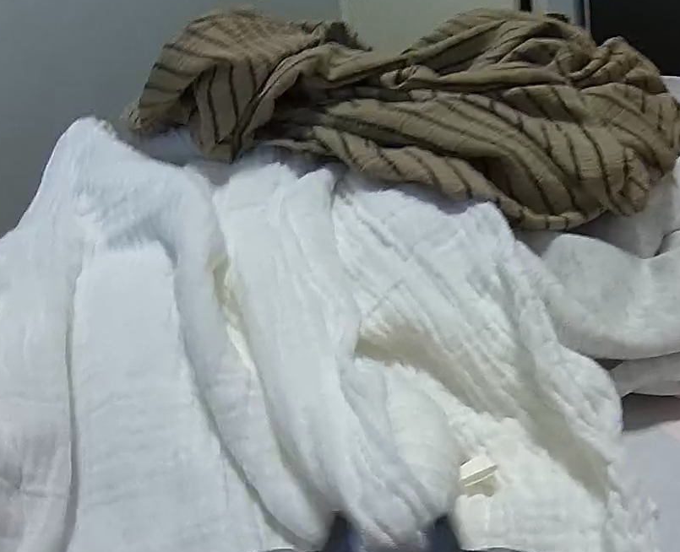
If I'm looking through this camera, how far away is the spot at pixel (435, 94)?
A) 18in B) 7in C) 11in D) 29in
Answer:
C
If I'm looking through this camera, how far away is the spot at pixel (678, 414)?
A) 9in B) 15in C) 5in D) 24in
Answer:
A
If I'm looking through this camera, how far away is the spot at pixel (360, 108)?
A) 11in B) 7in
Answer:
A
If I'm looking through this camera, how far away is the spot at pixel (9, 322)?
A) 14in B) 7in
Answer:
B
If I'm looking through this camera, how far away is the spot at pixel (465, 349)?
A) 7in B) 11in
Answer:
A
